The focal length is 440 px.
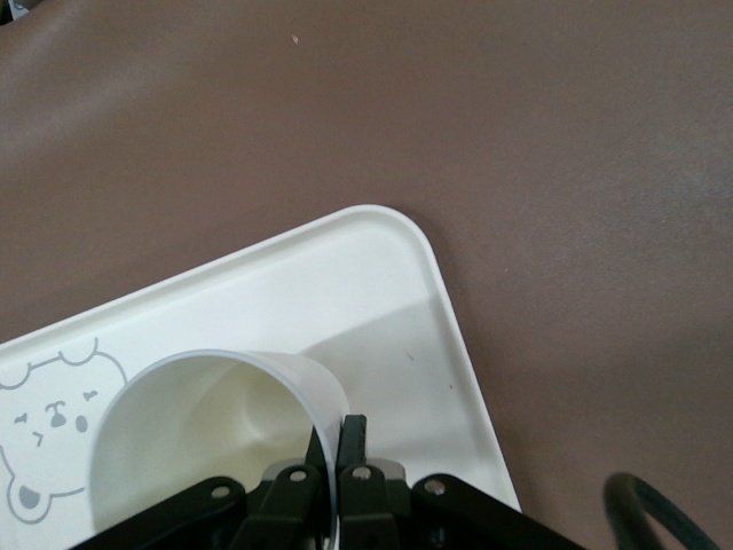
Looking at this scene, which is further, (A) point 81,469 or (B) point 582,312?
(A) point 81,469

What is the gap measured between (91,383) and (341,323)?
15.7 centimetres

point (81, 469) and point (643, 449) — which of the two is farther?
point (81, 469)

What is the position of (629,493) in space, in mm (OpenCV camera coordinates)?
(110, 92, 186)

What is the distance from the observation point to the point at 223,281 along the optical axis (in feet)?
0.772

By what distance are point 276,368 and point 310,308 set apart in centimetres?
8.5

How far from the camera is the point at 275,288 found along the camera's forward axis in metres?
0.228

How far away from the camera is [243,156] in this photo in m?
0.239

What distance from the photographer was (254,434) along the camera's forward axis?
19.9 centimetres

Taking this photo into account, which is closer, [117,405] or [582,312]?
[117,405]

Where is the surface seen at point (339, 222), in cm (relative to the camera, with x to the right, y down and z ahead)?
(-1.5, -2.6, 21.6)

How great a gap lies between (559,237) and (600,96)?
0.217 feet

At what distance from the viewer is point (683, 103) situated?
0.621ft

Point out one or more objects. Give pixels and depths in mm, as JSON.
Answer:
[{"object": "tray", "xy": [378, 298], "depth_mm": 215}, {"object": "cup wall", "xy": [206, 425], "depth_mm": 178}]

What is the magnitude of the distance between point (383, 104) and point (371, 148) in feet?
0.074

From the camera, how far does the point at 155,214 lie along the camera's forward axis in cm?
25.1

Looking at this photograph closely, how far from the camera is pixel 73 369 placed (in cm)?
25.7

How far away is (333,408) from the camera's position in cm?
16.2
